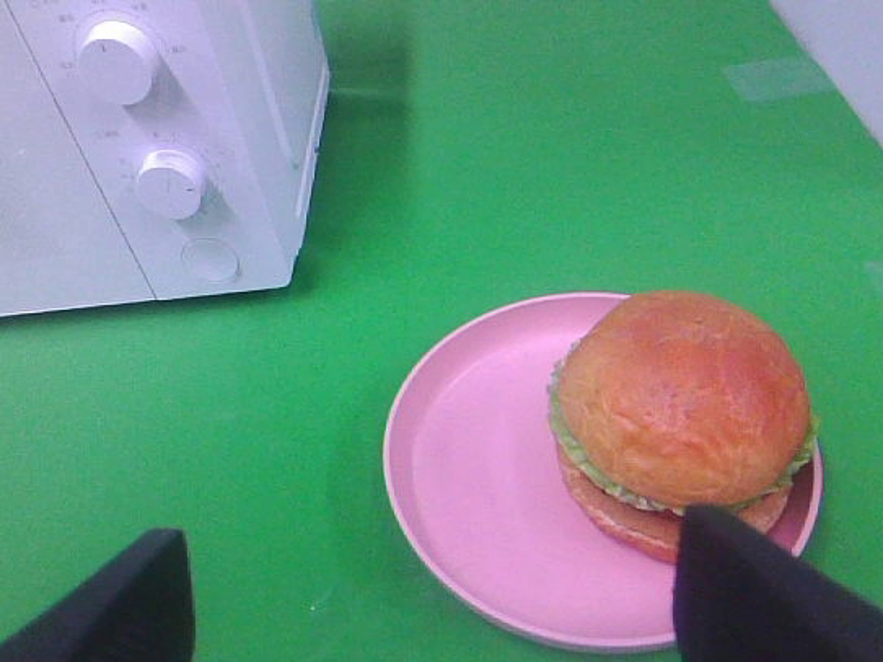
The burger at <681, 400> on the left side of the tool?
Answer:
nope
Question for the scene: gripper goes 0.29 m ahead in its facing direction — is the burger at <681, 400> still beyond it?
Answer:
nope
